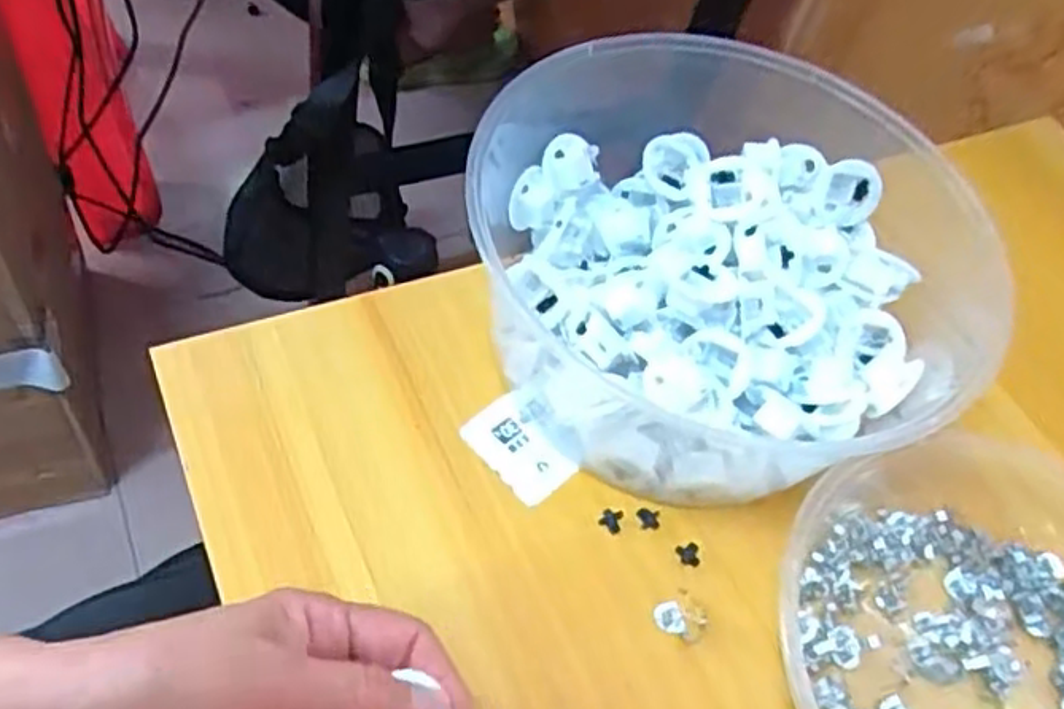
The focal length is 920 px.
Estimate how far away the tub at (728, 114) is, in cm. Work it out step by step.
Edges: (482, 263), (1008, 263)
Real size ≈ 24.8 cm
Size in pixels = 1008 - 482 = 526 px
Depth = focal length * real size / size in pixels = 920 * 24.8 / 526 = 43.4 cm
